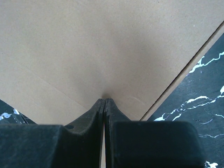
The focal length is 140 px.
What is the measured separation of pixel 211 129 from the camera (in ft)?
0.639

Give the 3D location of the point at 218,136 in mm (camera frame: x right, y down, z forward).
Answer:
(152, 73, 195)

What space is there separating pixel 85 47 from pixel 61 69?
0.038 meters

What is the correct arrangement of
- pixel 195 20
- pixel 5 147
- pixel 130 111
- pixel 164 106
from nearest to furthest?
1. pixel 5 147
2. pixel 195 20
3. pixel 130 111
4. pixel 164 106

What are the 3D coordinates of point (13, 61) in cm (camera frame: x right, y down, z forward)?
(-11.8, -2.9, 16.2)

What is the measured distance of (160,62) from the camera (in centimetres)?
12.9

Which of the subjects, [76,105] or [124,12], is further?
[76,105]

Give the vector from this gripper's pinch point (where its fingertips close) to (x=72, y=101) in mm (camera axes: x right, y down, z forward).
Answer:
(-38, 3, 13)

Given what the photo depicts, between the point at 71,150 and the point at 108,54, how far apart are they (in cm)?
11.4

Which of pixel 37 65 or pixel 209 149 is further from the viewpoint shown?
pixel 209 149

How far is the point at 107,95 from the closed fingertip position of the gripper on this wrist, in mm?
6

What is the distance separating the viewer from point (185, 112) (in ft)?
0.644

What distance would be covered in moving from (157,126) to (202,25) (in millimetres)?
120

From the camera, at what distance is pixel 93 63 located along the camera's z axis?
143 millimetres

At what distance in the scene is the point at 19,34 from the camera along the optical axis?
0.150 meters

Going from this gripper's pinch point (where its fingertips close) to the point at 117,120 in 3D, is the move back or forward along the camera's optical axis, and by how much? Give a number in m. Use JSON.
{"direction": "back", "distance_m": 0.067}

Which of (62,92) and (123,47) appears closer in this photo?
(123,47)

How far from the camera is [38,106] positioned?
175 millimetres

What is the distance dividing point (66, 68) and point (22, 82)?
2.53 inches

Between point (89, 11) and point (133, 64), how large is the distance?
6.5 centimetres

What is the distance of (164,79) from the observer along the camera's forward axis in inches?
5.25

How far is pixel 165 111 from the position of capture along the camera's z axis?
20.3cm

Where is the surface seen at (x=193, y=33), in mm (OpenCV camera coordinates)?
(70, -44, 117)

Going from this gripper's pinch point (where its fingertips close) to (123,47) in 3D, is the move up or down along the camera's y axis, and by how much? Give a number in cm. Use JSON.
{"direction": "up", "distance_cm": 5.3}

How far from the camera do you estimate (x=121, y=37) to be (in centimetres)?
13.0

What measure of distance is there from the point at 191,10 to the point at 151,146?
0.126m

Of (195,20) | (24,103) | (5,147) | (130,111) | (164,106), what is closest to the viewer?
(5,147)
